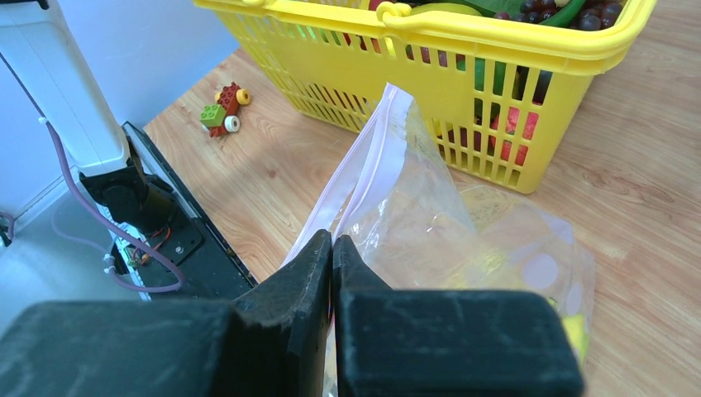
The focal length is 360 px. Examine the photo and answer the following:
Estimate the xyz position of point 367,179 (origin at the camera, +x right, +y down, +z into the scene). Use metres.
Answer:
(0.008, -0.007, 0.138)

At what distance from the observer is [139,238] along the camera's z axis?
543mm

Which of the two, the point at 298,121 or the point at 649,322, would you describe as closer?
the point at 649,322

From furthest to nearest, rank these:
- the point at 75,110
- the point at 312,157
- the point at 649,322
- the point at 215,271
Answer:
the point at 312,157 → the point at 215,271 → the point at 75,110 → the point at 649,322

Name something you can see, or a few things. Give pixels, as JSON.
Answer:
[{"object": "zipper", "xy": [347, 178]}, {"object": "bag", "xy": [463, 223]}]

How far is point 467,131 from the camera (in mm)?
355

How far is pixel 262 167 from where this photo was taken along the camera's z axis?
1.826 feet

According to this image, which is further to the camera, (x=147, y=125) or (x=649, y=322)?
(x=147, y=125)

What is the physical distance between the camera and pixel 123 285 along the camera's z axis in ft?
1.688

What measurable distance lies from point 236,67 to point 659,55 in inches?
26.84

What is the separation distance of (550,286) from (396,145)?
264mm

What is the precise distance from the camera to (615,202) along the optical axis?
0.374 metres

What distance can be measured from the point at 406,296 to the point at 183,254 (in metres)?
0.537

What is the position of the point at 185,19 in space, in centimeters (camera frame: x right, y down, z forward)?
(-32.3, -35.4, 70.3)

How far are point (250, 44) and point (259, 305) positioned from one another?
43.6cm

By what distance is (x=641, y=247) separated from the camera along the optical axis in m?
0.346

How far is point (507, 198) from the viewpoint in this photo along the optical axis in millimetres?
397

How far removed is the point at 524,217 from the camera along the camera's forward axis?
0.380 metres
